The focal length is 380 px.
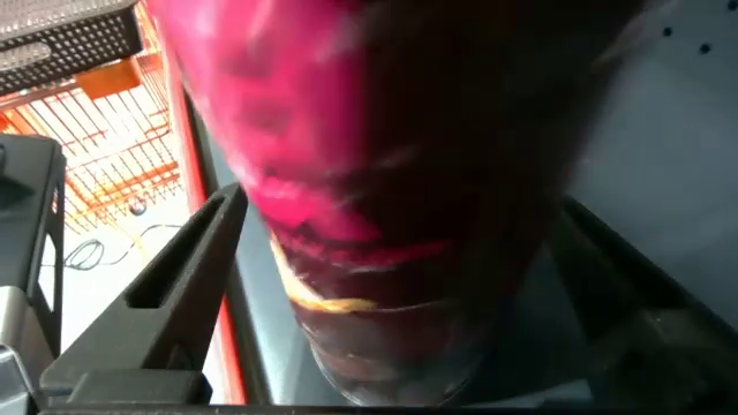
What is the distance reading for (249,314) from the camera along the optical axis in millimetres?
169

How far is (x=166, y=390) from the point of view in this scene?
0.200 feet

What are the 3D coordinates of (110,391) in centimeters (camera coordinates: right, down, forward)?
(-4.0, 2.9, 6.0)

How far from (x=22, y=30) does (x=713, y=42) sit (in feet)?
2.352

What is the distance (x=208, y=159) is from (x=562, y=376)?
0.219 m

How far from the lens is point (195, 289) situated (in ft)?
0.281

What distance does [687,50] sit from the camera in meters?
0.225

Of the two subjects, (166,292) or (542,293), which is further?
(542,293)

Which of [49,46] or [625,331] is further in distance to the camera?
[49,46]

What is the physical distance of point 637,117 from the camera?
0.742 ft

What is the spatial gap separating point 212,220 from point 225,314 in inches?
3.39

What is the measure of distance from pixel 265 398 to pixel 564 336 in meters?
0.123

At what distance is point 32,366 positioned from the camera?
28.2cm

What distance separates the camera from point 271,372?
6.00 inches

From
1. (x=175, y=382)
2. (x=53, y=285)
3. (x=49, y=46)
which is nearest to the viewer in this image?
(x=175, y=382)

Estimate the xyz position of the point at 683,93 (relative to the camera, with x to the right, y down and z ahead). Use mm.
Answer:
(192, -68, 226)

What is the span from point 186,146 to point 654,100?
0.964 ft

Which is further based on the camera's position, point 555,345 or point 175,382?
point 555,345

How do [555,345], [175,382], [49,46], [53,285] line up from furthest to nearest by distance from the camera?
[49,46] → [53,285] → [555,345] → [175,382]

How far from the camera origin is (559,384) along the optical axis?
14.4 centimetres

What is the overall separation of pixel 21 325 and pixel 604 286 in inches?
14.78

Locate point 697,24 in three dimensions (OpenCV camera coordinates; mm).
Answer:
(193, -106, 218)

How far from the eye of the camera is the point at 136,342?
6.9cm
